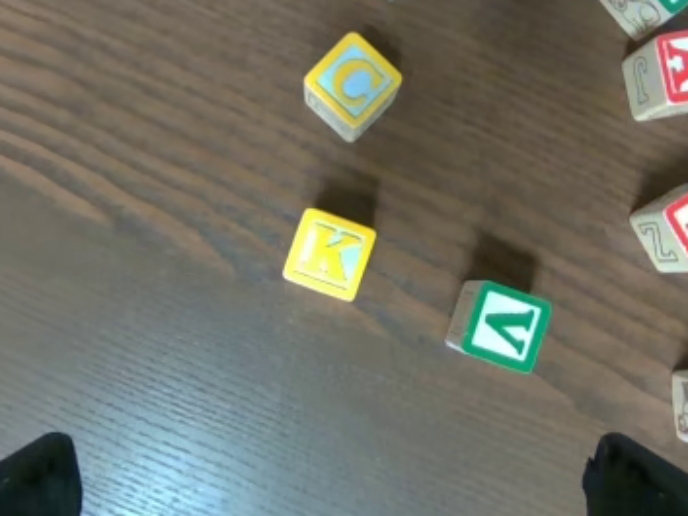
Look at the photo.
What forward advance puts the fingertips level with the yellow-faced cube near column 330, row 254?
0.153 m
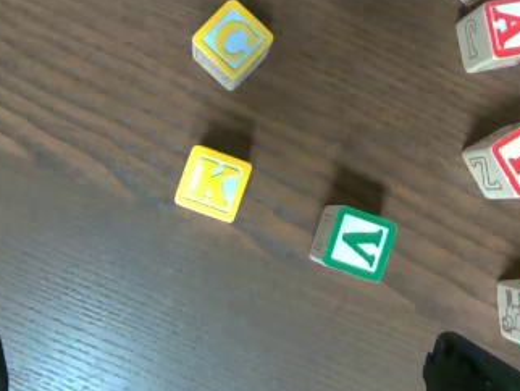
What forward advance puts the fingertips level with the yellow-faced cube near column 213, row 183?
0.153 m
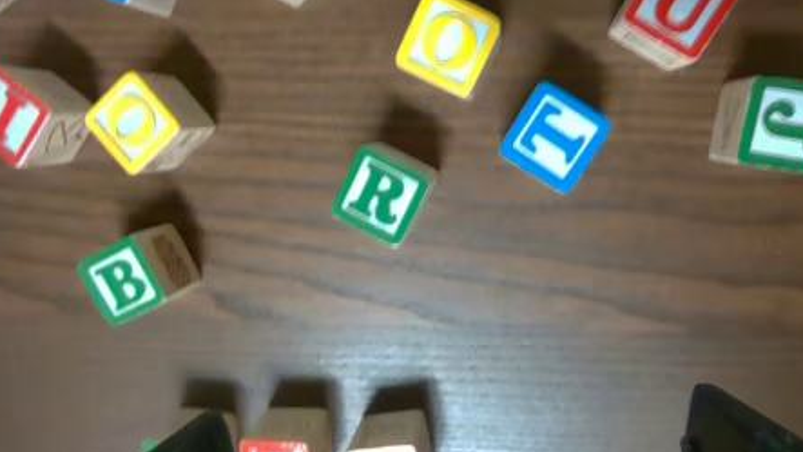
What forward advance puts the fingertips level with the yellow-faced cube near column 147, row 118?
0.151 m
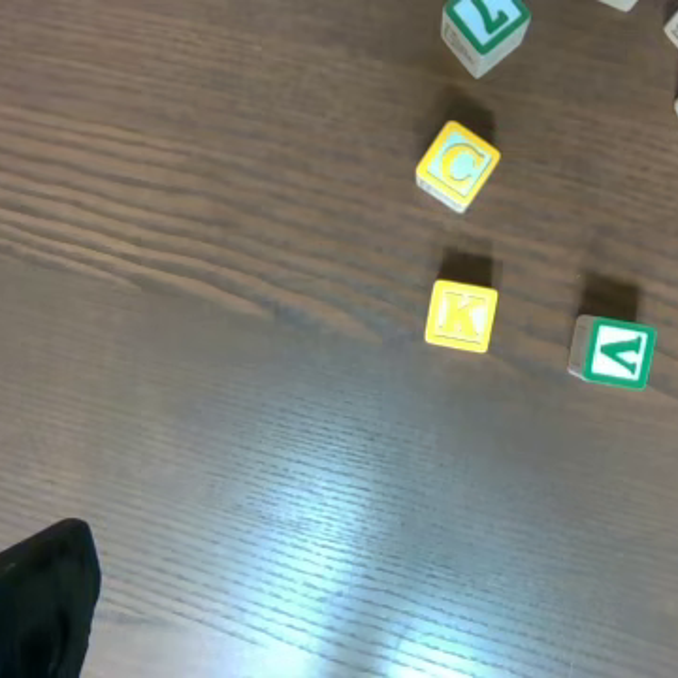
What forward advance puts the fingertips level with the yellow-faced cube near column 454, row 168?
0.220 m
